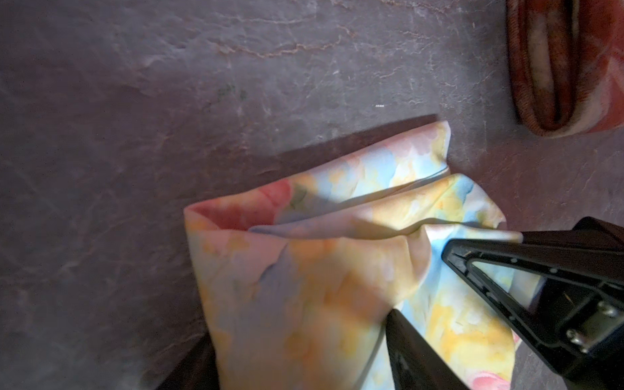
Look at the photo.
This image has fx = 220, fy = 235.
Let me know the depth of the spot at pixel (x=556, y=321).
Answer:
About 4.7 inches.
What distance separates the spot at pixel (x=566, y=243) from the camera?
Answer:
About 4.9 inches.
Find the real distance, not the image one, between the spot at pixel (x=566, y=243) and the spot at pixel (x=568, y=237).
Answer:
About 0.3 inches.
